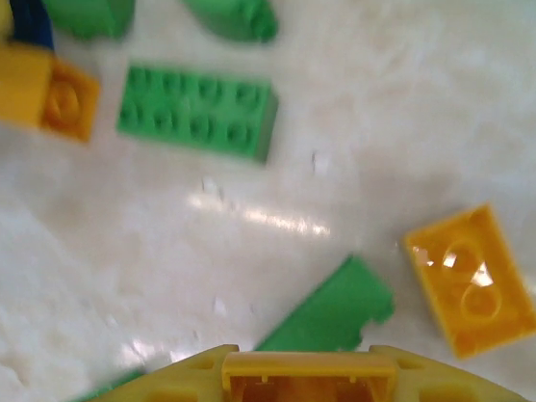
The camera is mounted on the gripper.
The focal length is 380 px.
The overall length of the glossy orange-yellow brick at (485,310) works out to 47 mm.
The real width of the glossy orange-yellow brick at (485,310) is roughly 31 mm.
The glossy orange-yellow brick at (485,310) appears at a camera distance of 132 mm.
